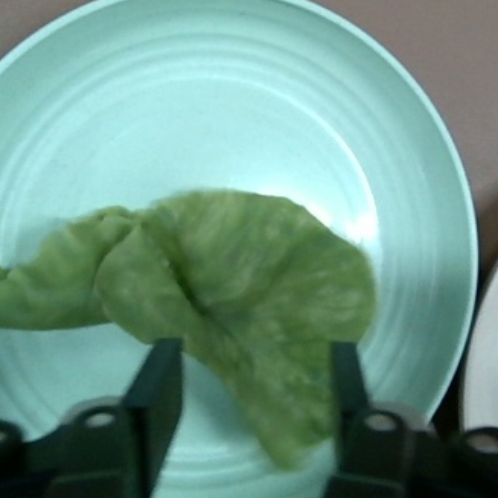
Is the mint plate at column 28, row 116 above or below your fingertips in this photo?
The mint plate at column 28, row 116 appears above the fingertips in the photo.

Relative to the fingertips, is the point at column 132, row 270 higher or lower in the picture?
In the picture, the point at column 132, row 270 appears higher than the fingertips.

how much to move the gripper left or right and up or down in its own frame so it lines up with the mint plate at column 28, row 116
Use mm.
It's 81 mm left and 76 mm up.

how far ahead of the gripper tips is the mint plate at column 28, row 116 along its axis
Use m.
Something like 0.045 m.

